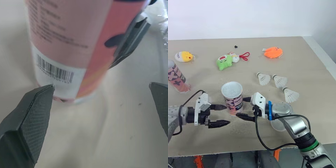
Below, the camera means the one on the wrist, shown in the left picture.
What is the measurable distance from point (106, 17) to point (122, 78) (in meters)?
0.125

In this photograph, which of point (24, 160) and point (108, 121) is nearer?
point (24, 160)

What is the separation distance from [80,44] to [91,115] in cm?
8.2

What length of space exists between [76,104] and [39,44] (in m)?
0.073

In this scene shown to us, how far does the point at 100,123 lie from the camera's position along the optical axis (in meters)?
0.133

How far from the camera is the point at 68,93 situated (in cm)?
11.7

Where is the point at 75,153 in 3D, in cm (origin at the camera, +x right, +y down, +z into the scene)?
(-0.7, 5.6, 11.1)

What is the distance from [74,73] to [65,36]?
1.14 inches

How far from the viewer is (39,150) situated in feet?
0.236

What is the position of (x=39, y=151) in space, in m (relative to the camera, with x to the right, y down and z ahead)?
(-0.023, 0.035, 0.072)

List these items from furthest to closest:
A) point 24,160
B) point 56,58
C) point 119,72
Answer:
point 119,72 → point 56,58 → point 24,160

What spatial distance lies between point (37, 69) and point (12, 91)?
41 millimetres

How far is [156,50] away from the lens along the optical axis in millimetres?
253

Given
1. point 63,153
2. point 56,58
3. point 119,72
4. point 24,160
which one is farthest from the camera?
point 119,72

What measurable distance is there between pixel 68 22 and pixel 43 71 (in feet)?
0.157

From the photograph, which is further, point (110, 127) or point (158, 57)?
point (158, 57)

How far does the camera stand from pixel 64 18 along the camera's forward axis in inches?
2.46

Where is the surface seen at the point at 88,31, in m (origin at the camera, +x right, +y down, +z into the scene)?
(0.002, -0.025, 0.066)

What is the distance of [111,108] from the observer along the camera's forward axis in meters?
0.146

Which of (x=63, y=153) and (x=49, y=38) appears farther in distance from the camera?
(x=63, y=153)

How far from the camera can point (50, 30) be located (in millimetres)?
70

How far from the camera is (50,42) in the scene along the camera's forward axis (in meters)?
0.076

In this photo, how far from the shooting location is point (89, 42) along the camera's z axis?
7.1 cm
